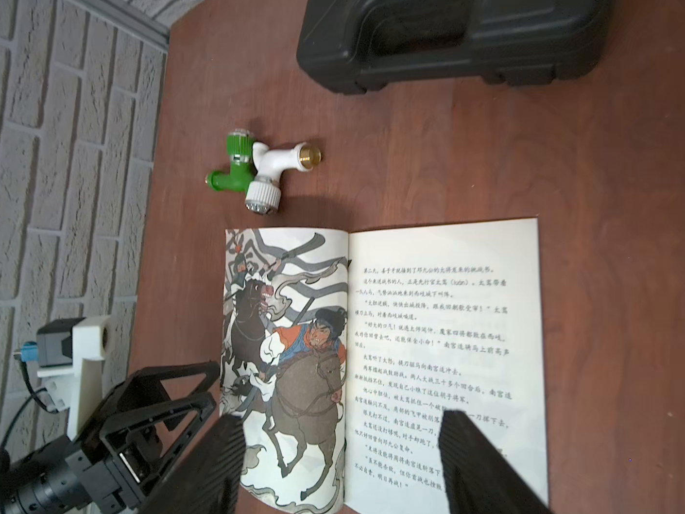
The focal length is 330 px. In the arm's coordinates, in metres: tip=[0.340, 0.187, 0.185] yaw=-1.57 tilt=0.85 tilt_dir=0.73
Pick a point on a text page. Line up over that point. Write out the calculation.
Text page: pixel (445, 284)
Spot straight below the gripper: (496, 350)
Error right in the image ≈ -0.036 m
Error up in the image ≈ 0.044 m
Image right, in the arm's axes = (cos(yaw), sin(yaw)) = (cos(-1.57), sin(-1.57)) = (0.001, -1.000)
Image up, in the arm's axes = (-sin(yaw), cos(yaw)) = (1.000, 0.001)
Move = error right × image right + error up × image up = -0.036 × (0.001, -1.000) + 0.044 × (1.000, 0.001) = (0.044, 0.036) m
New position = tip + move = (0.340, 0.187) + (0.044, 0.036) = (0.384, 0.223) m
Distance to move = √(0.044² + 0.036²) = 0.057 m
Lined up before the move (within 0.02 m)? 0.057 ≥ 0.02, so no
